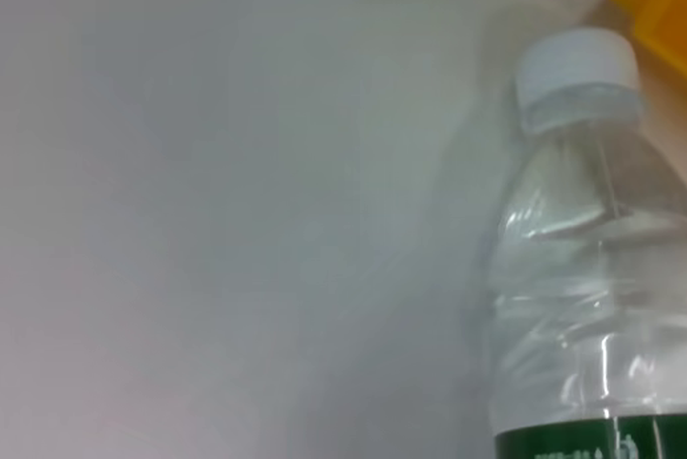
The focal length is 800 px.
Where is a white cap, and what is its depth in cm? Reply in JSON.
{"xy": [584, 56], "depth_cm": 20.3}
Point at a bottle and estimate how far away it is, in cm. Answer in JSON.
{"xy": [622, 353], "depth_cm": 16.3}
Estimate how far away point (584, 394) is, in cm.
16.2
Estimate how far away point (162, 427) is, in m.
0.201
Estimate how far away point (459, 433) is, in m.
0.208
